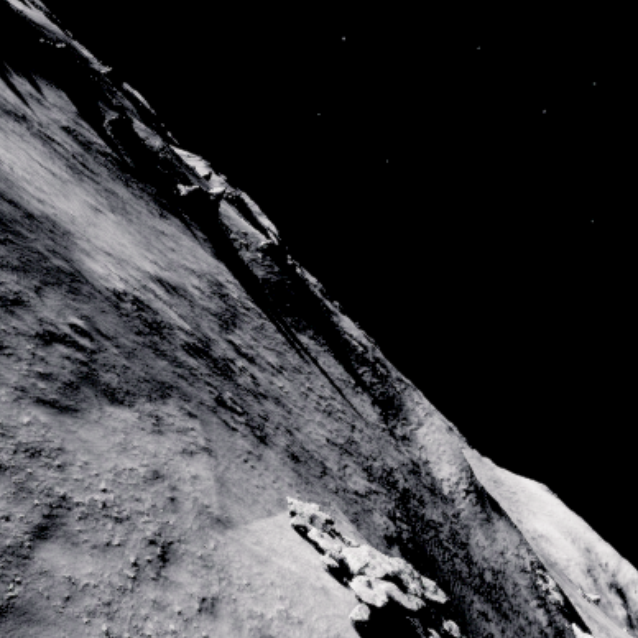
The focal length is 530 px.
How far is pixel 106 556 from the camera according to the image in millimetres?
7838

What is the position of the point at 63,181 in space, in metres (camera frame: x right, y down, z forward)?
(-13.06, -7.03, 25.58)

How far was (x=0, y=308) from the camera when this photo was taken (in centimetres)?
1007

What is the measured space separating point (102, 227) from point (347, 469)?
20.2 m

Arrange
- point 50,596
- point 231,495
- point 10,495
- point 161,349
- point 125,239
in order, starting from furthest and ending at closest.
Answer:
point 125,239 → point 161,349 → point 231,495 → point 10,495 → point 50,596

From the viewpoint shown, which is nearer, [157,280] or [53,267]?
[53,267]

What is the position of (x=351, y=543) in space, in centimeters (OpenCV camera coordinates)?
(89, 648, 1676)

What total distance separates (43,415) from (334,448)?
27.1 m

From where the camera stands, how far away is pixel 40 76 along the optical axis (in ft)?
146

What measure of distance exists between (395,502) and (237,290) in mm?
21359

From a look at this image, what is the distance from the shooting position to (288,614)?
10506 millimetres

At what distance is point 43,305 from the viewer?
11.6 meters

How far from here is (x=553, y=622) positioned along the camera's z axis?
54.4 metres

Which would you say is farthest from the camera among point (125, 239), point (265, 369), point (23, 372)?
point (265, 369)

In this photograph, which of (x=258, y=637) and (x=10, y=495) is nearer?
(x=10, y=495)

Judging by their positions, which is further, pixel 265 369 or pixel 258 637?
pixel 265 369

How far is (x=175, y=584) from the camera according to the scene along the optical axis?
8.64 meters

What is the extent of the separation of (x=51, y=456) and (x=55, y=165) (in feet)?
78.8

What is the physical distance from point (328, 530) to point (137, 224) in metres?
26.0

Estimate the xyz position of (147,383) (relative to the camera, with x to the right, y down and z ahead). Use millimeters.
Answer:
(-4424, 1580, 13677)

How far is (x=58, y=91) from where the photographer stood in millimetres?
46276

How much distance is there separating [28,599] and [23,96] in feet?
128

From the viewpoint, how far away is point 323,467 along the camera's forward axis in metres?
27.8
